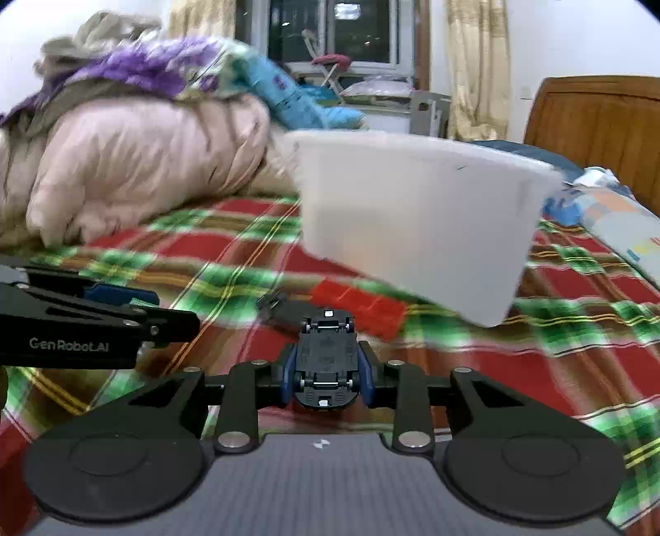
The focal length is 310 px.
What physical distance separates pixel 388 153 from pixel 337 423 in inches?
8.00

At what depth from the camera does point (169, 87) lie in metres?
0.420

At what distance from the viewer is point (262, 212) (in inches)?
19.10

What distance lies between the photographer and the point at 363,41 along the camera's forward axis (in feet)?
6.904

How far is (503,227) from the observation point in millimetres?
200

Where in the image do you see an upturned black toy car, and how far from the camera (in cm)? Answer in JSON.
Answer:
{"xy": [326, 363], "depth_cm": 12.4}

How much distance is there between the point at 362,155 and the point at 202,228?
269 mm

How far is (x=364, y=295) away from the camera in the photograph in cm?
24.0

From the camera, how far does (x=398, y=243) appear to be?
271 mm

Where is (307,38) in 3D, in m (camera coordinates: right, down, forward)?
(-0.153, -2.041, 2.048)

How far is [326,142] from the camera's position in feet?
0.887

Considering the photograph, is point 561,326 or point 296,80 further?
point 296,80

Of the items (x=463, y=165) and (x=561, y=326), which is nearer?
(x=463, y=165)

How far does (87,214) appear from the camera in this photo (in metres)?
0.386

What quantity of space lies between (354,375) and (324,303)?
0.123 m

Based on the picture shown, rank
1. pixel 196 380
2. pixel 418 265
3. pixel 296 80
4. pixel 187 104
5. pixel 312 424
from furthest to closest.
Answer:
pixel 296 80, pixel 187 104, pixel 418 265, pixel 312 424, pixel 196 380

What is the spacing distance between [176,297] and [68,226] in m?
0.320

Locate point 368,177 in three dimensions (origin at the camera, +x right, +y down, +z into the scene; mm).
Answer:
(38, -88, 260)
